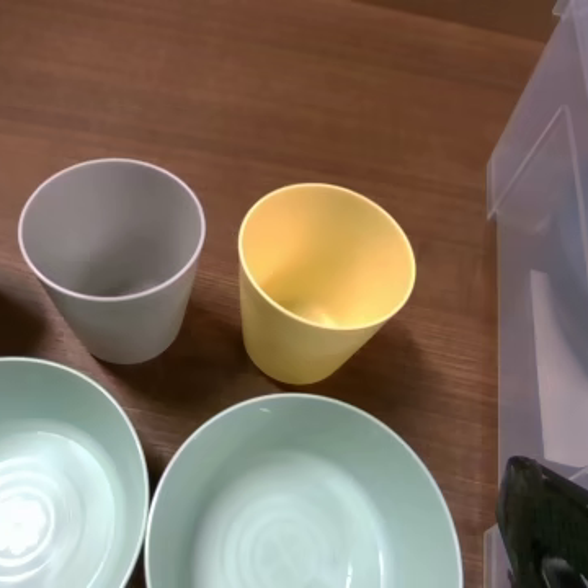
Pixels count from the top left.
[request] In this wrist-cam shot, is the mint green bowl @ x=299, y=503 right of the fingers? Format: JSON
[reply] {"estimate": true}
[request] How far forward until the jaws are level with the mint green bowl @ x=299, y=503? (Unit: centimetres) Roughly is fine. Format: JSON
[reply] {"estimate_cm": 11}
